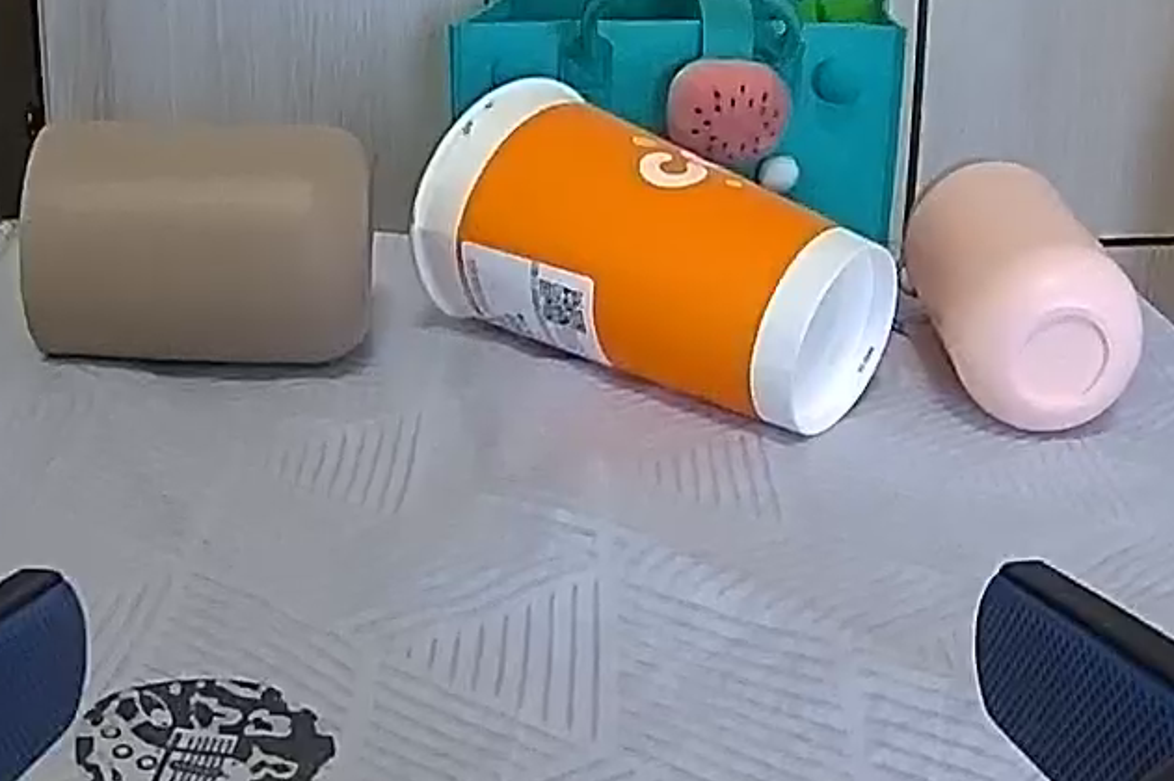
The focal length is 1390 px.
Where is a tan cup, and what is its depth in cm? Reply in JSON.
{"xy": [196, 240], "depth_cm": 40.4}
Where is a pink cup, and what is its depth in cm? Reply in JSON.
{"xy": [1026, 291], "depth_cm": 38.8}
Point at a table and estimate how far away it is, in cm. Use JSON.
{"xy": [508, 568], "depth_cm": 32.6}
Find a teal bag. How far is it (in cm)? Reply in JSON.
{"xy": [665, 54], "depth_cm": 87.5}
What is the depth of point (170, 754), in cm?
25.4
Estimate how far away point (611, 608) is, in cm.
30.8
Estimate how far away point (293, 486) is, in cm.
36.2
